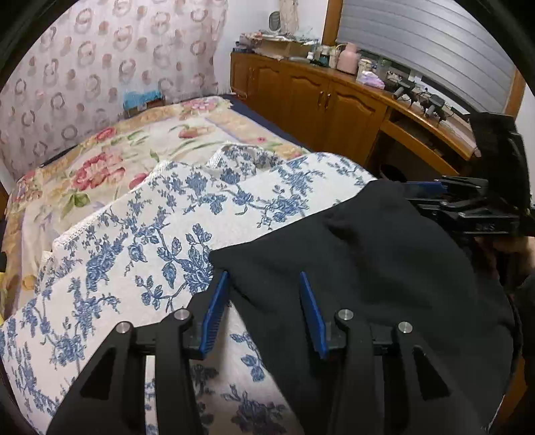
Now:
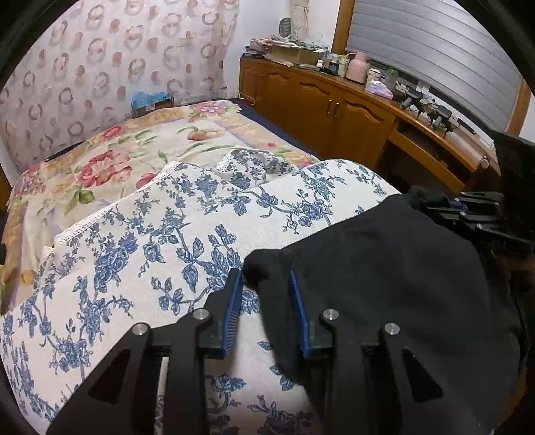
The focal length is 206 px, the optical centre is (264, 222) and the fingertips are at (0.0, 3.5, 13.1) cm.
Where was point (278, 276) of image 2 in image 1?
[246, 271]
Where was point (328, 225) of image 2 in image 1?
[300, 219]
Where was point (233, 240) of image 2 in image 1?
[209, 238]
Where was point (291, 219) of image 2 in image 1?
[265, 215]
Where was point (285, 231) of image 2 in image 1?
[259, 228]
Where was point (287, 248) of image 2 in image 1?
[253, 243]
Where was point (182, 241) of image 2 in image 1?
[162, 240]
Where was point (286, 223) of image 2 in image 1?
[260, 220]
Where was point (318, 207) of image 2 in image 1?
[294, 203]
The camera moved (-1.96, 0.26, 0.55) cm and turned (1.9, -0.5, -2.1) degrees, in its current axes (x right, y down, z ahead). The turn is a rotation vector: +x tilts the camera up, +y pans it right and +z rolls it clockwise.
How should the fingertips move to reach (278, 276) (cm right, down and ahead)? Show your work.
In image 1: (246, 271)
Lens distortion: small
With the camera's turn undone = (246, 271) rotated by (-1.9, 0.5, 2.1) degrees = (246, 278)
Disparity in x = 246 - 278 = -32 px
Pixels from centre = 246 - 264 = -18 px
Depth = (focal length * move right - pixels from centre * move ahead) / disparity = (206 * (-1.96) - (-18) * 0.55) / (-32) = (-403.76 - (-9.9)) / (-32) = -393.86 / (-32) = 12.3 cm
Right of the camera = (x - centre x) * depth / focal length = (278 - 264) * 12.3 / 206 = 0.8 cm
Down from the camera = (y - centre y) * depth / focal length = (276 - 222) * 12.3 / 206 = 3.2 cm
Offset = (right, down, depth) - fingertips = (0.8, 3.2, 12.3) - (0.0, 3.5, 13.1) = (0.8, -0.3, -0.8) cm
Between the fingers? yes
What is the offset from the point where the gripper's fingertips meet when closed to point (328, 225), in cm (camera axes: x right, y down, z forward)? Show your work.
In image 1: (300, 219)
Lens distortion: too large to triangulate
Depth by eye ~ 17.1 cm
Right of the camera = (x - centre x) * depth / focal length = (328 - 264) * 17.1 / 206 = 5.3 cm
Down from the camera = (y - centre y) * depth / focal length = (225 - 222) * 17.1 / 206 = 0.2 cm
Offset = (right, down, depth) - fingertips = (5.3, 0.2, 17.1) - (0.0, 3.5, 13.1) = (5.3, -3.3, 4.0) cm
Between the fingers? no
